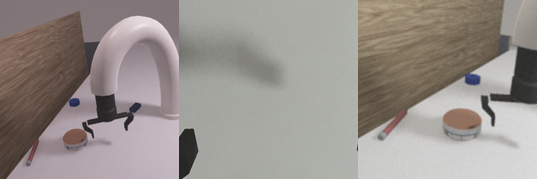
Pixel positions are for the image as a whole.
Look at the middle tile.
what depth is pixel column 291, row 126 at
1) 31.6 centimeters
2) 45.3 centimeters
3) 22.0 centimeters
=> 3
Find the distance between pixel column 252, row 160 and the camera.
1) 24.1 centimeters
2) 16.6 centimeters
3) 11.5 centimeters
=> 1
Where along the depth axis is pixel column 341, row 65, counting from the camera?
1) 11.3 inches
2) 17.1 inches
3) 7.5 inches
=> 3
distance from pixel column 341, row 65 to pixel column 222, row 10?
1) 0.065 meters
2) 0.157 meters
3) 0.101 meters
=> 3
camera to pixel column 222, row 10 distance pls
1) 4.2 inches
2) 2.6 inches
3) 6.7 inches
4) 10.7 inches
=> 3
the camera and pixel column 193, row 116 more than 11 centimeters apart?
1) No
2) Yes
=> 2
